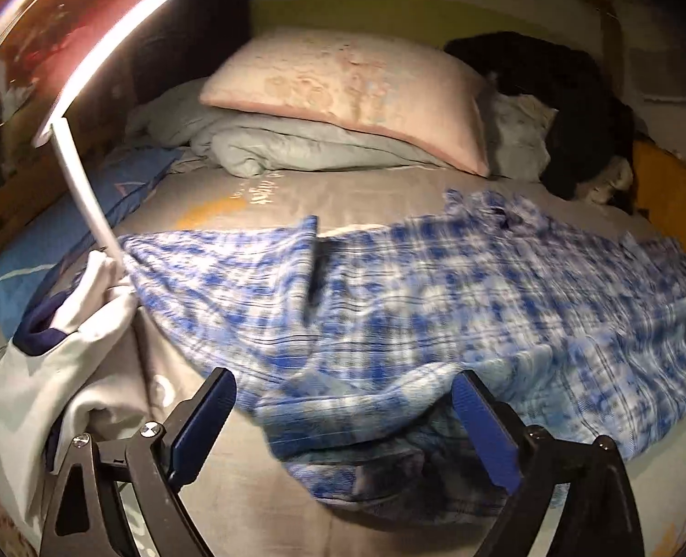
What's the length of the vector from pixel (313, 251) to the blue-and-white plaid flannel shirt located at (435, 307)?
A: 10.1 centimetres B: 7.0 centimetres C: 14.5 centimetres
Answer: C: 14.5 centimetres
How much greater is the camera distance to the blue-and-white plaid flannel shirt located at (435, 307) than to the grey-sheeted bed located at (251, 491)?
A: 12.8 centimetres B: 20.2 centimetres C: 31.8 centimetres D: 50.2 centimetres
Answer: A: 12.8 centimetres
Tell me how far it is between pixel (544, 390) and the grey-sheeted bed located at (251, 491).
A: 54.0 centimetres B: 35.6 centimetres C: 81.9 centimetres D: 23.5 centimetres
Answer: D: 23.5 centimetres
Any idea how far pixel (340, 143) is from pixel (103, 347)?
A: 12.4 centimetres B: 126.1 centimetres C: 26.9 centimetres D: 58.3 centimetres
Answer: D: 58.3 centimetres
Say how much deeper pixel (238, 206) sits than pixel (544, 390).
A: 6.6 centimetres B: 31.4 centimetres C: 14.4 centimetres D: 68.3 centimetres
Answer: B: 31.4 centimetres
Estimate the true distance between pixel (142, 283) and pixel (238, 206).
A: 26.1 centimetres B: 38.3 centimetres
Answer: A: 26.1 centimetres
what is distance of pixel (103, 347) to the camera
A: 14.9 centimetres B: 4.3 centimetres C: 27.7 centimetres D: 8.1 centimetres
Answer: A: 14.9 centimetres
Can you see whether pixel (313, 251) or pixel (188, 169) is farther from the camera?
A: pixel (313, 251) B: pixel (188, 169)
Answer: B: pixel (188, 169)
